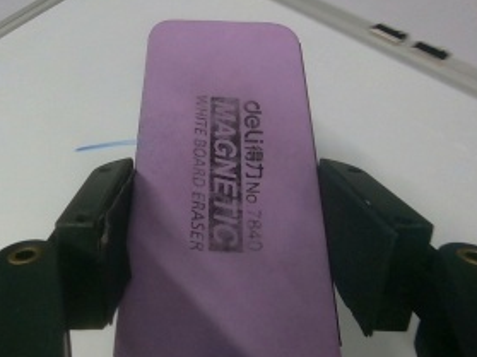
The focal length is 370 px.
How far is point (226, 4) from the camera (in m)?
0.258
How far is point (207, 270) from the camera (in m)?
0.084
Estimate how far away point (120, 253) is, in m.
0.081
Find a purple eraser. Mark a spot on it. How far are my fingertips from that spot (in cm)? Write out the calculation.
Where the fingertips would meet: at (216, 190), depth ≈ 11.2 cm
Purple eraser: at (226, 311), depth ≈ 8.0 cm
Forward = object depth - fingertip depth = 8.0 - 11.2 = -3.2 cm
Right of the fingertips ≈ 0.0 cm
Down from the fingertips ≈ 2.4 cm
Total distance = √(forward² + right² + down²) = √((-3.2)² + 0.0² + 2.4²) = 4.0 cm
